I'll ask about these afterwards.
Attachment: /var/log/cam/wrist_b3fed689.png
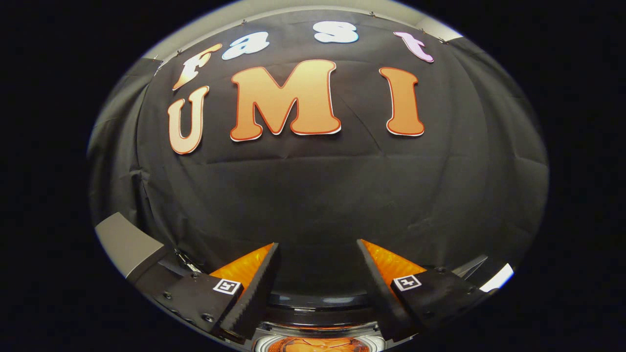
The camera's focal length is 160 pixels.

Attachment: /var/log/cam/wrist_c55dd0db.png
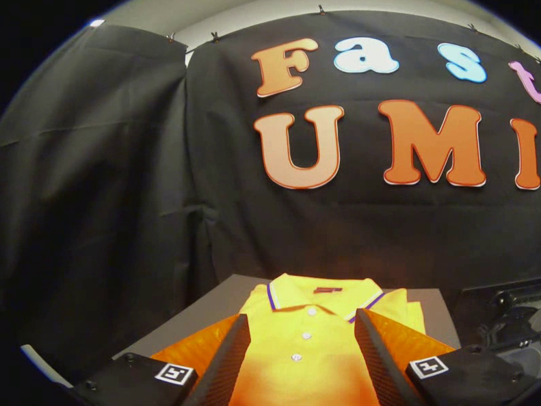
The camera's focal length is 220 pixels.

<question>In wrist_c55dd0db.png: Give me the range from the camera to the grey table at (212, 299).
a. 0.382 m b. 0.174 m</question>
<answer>a</answer>
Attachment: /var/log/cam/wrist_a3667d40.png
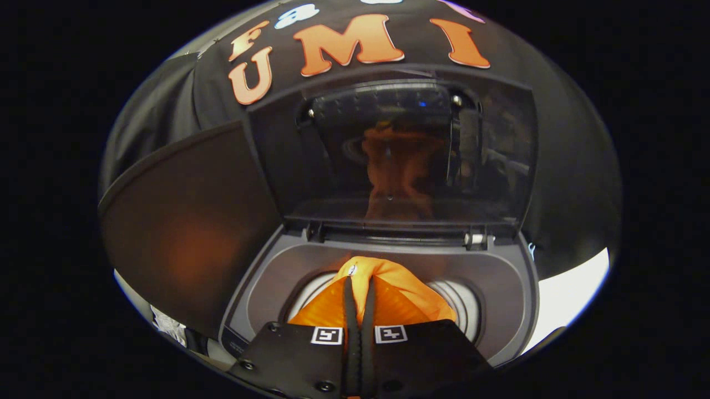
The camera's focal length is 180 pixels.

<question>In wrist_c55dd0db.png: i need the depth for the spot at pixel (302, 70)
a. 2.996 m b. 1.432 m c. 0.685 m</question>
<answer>c</answer>
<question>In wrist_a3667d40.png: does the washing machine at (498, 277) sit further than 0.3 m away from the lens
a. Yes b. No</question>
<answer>b</answer>
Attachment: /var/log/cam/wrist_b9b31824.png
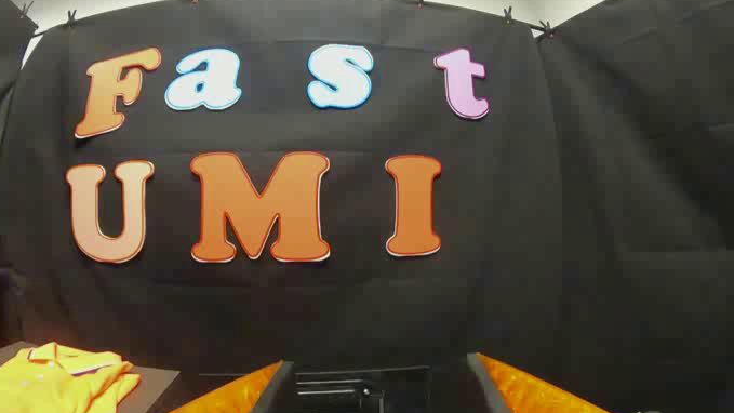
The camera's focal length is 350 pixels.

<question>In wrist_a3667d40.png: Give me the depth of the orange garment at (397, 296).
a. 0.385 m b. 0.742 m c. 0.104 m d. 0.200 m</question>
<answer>c</answer>
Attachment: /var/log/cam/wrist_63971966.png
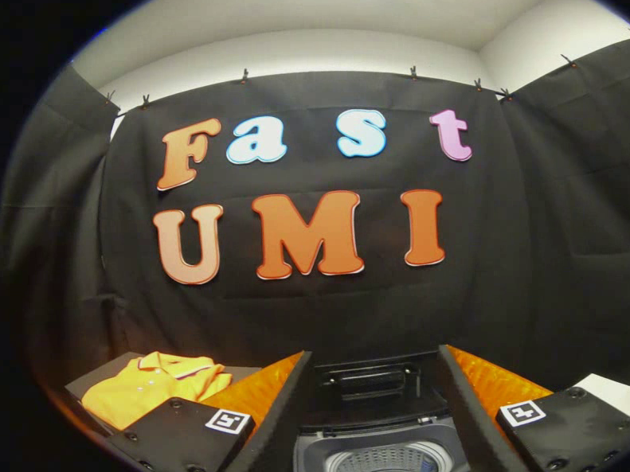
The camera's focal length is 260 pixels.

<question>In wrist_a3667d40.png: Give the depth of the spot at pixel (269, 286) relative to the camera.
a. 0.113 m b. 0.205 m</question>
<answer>b</answer>
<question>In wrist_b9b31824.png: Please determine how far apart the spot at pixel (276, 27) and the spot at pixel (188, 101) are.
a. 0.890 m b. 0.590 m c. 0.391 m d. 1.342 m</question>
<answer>c</answer>
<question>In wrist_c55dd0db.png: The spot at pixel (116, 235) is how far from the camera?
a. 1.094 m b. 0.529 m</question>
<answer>b</answer>
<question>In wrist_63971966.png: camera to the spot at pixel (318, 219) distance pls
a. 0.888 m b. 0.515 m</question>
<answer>a</answer>
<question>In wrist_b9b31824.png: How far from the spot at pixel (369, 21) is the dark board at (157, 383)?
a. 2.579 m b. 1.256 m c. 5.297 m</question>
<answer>b</answer>
